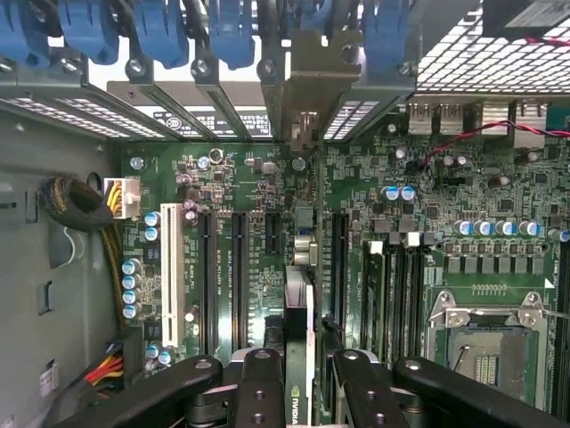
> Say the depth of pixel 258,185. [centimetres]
The depth is 21.7 centimetres.
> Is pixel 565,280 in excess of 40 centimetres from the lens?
no
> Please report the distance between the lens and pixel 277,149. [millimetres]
216 millimetres.
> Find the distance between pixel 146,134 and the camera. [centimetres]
About 19.4 centimetres from the camera.
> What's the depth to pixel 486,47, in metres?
Approximately 0.122 metres.
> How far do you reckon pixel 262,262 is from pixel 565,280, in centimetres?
Around 19.0 centimetres, point to point.
